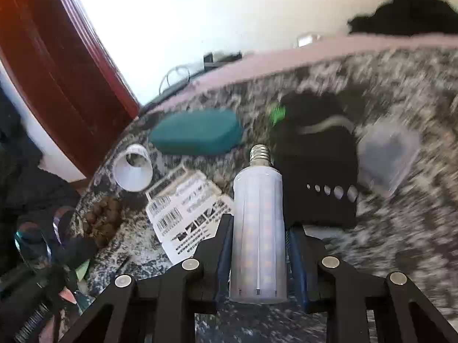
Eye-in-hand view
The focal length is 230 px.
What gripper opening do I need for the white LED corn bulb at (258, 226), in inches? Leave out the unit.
0.9
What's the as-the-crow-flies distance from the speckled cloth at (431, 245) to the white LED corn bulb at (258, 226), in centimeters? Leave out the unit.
13.2
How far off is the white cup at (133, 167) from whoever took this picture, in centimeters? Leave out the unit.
30.0
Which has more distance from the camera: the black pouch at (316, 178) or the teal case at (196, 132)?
teal case
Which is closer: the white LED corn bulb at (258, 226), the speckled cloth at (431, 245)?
white LED corn bulb
